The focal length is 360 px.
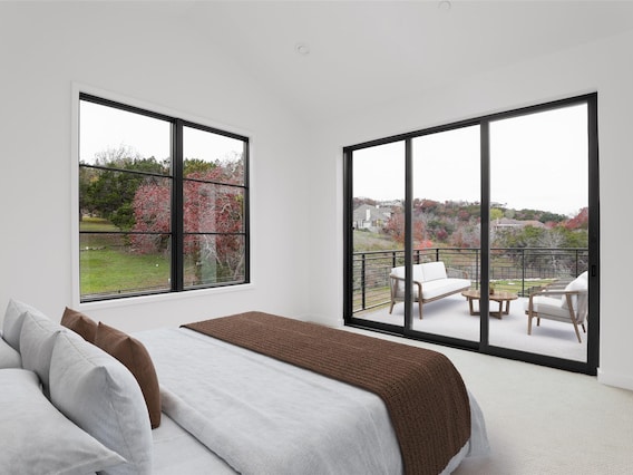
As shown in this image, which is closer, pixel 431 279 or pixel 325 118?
pixel 431 279

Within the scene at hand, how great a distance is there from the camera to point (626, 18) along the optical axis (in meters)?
2.66

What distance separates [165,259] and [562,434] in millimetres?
3433

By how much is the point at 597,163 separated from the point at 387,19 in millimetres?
2152

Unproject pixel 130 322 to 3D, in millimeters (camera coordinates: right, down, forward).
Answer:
(-1667, 768, 3262)

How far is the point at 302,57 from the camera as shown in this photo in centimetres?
389

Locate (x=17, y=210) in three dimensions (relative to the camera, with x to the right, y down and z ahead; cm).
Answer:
(-217, -20, 264)

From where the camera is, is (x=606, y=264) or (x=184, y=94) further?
(x=184, y=94)

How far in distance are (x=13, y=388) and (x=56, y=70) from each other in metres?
2.81

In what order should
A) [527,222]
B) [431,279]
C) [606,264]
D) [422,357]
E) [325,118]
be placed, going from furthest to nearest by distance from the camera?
[325,118]
[431,279]
[527,222]
[606,264]
[422,357]

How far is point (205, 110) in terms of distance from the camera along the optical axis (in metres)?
3.84

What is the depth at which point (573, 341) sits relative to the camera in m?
3.20

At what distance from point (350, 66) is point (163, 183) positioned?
2.29 m

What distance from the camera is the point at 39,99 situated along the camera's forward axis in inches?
108

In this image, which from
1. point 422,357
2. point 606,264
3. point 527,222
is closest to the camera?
point 422,357

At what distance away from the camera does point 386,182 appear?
437cm

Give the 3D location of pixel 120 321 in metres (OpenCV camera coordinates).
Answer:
(-1.72, 0.74, 3.19)

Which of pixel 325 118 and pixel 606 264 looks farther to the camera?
pixel 325 118

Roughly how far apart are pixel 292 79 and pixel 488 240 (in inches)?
111

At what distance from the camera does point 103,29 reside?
3.07 m

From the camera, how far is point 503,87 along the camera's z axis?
3.34 m

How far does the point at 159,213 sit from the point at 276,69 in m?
2.09

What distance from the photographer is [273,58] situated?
3994 millimetres
